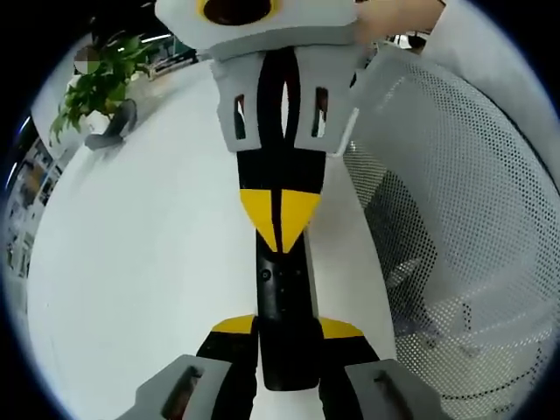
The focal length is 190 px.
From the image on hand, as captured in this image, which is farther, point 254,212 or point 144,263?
point 144,263

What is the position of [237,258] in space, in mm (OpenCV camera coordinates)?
(-44, 28, 149)

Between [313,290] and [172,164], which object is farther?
[172,164]

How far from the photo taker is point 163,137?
9.95 inches

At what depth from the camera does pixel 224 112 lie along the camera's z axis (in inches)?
3.37

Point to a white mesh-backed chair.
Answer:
(455,219)

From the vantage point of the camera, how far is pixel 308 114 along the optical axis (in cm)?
7.7

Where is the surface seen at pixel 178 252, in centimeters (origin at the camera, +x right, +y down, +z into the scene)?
(-10.5, 2.6, 15.1)

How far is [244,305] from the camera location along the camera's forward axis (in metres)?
0.13

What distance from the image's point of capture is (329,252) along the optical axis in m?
0.15

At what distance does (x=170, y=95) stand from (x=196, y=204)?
21.38 inches

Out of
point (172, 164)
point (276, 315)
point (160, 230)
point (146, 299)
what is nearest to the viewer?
point (276, 315)

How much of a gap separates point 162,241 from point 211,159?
0.12 m

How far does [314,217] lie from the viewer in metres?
0.17

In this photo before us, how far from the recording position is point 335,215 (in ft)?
0.55

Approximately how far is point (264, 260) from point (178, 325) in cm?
9.8

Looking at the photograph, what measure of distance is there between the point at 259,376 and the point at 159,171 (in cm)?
26.8

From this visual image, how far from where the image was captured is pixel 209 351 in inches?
2.52

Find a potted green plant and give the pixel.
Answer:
(92, 92)
